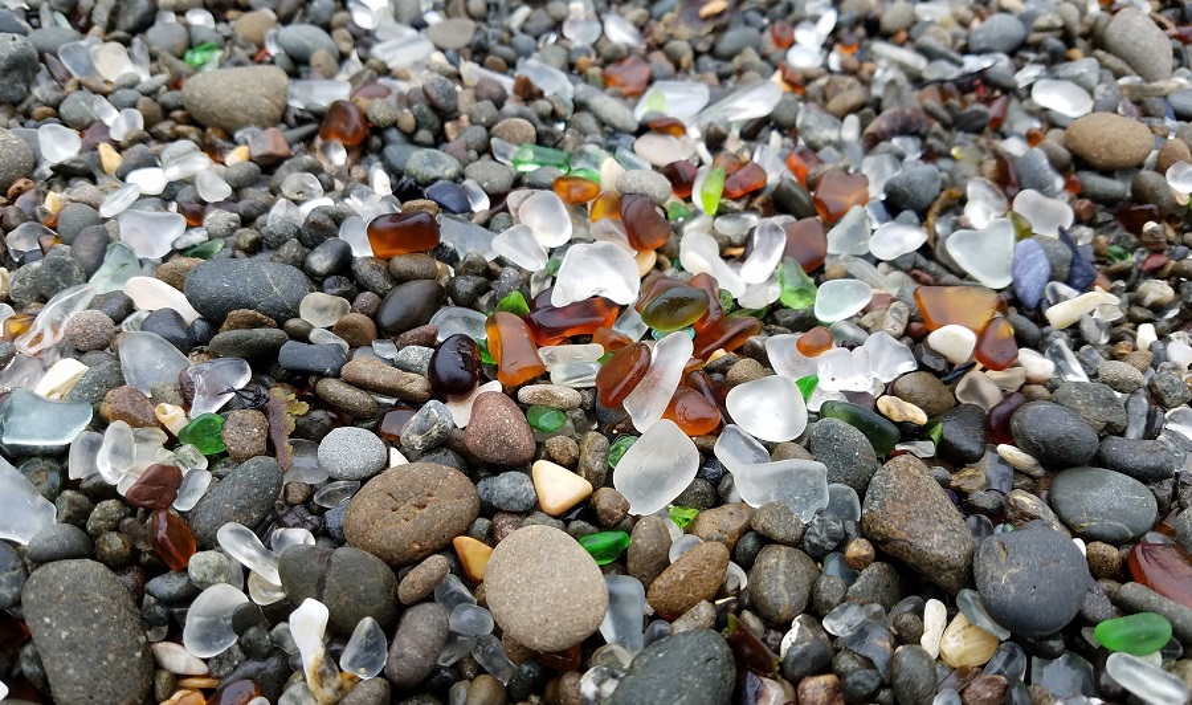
> Can you estimate how long the green glass chunk at (865, 424) is, in cm?
1.5 centimeters
> Measure the round gray stone at (1031, 579) to the green glass chunk at (865, 424), straight line.
A) 5.9 centimeters B) 4.0 centimeters
B
> Quick check: width of the beige oval pebble at (546, 590)?
A) 2.0 centimeters B) 3.6 centimeters
A
> Am I right that the round gray stone at (1031, 579) is wider than 4 centimeters?
A) No B) Yes
A
> For this image, determine the depth of the flat stone at (917, 522).
A) 6.9 centimeters B) 11.2 centimeters C) 18.2 centimeters D) 4.2 centimeters
C
> Q: distance between the beige oval pebble at (546, 590) and the flat stone at (917, 522)?
A) 3.4 centimeters B) 6.3 centimeters
B
